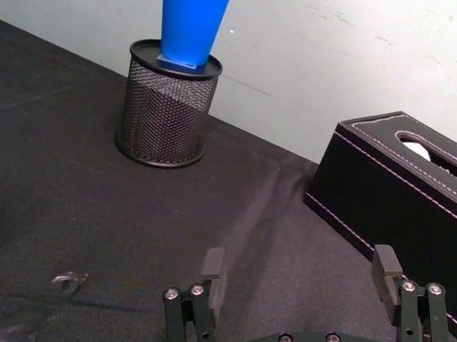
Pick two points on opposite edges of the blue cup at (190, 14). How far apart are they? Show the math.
Real size: about 5.0 cm
Edge pixels: (163, 6), (220, 24)
Apparent size = sqrt((220 - 163)^2 + (24 - 6)^2) = 60 px
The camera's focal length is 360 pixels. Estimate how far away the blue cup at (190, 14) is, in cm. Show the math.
Distance = focal length * real size / apparent size = 360 * 5.0 / 60 = 30.0 cm
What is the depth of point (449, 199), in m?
0.267
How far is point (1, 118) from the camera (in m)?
0.333
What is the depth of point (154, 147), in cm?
33.5
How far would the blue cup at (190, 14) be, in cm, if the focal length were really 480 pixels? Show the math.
Distance = focal length * real size / apparent size = 480 * 5.0 / 60 = 40.0 cm
